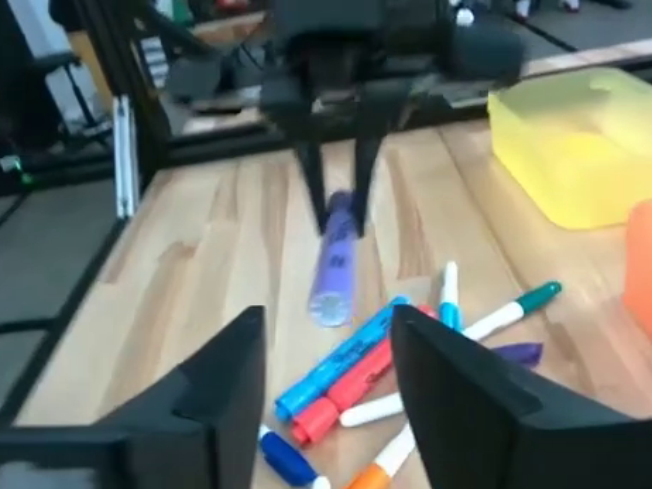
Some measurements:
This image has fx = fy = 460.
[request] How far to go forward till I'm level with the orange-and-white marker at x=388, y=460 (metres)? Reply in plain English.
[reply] The orange-and-white marker at x=388, y=460: 0.094 metres.
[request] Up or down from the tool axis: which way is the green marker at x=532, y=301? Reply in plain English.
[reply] In the end effector's frame, pointing straight at the green marker at x=532, y=301 requires the gripper to move down.
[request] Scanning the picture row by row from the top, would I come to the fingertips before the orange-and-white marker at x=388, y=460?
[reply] Yes.
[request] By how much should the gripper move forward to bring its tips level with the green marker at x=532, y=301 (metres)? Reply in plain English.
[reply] 0.185 metres ahead.
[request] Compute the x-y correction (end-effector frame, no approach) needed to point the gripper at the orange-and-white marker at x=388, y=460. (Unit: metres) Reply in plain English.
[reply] 0.040 metres right and 0.134 metres down should do it.
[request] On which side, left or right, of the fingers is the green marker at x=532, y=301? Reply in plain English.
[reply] My answer: right.
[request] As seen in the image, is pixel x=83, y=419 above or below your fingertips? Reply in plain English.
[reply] In the image, pixel x=83, y=419 is below the fingertips.
